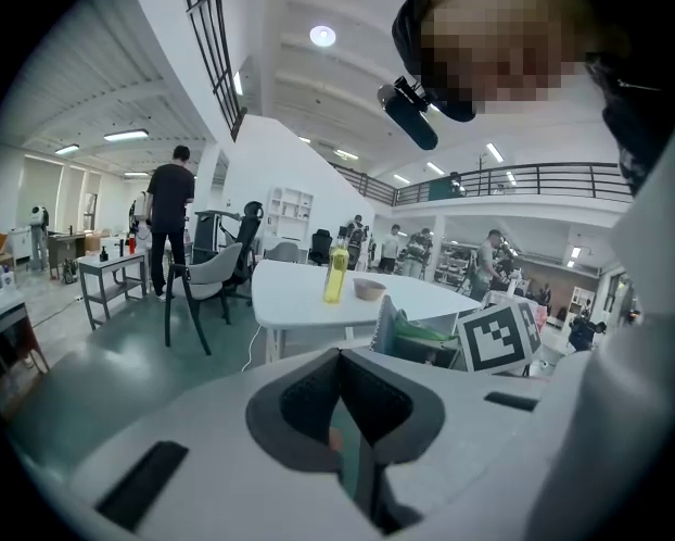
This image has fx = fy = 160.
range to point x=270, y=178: 2.90 meters
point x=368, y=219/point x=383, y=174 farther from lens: point x=383, y=174
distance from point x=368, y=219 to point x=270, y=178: 2.59 meters
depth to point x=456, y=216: 3.54 meters
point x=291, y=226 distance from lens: 3.26 meters
